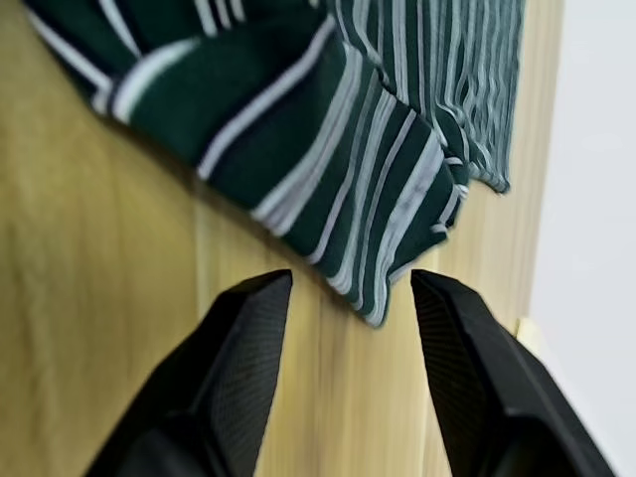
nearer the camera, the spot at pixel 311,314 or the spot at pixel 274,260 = The spot at pixel 274,260
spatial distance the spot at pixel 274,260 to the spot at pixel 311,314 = 4.0 centimetres
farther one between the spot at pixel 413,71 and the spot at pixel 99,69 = The spot at pixel 413,71
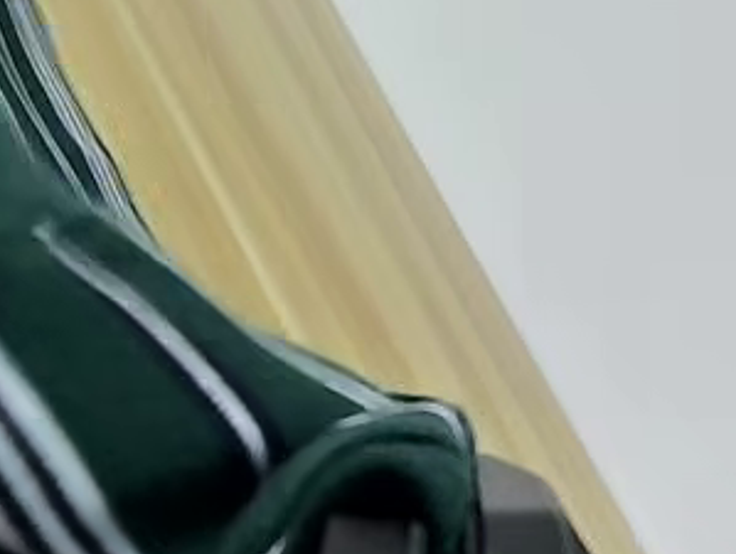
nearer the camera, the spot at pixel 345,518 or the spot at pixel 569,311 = The spot at pixel 345,518
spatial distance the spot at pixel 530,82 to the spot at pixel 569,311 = 18.6 centimetres
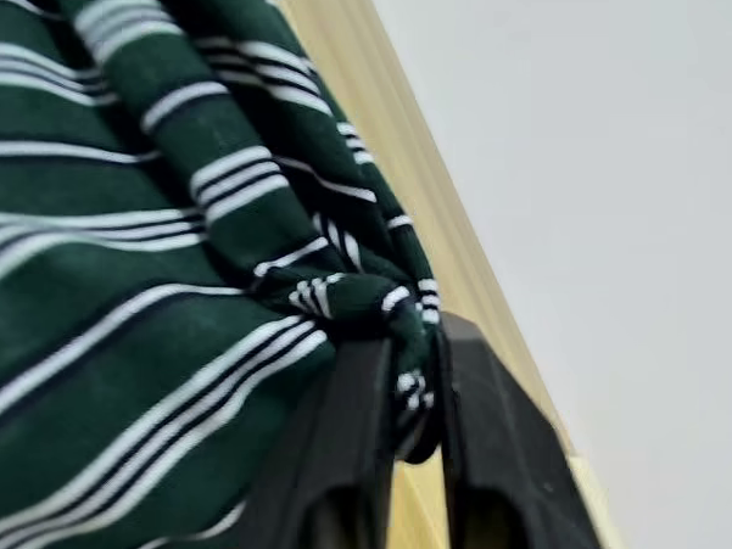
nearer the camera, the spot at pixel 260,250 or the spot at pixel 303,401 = The spot at pixel 303,401
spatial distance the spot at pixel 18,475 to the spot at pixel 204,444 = 3.9 centimetres
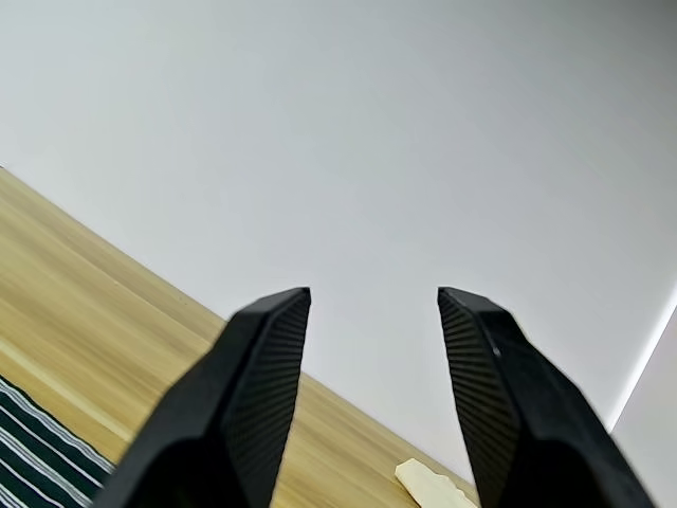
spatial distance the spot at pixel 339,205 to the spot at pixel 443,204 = 19.6 centimetres
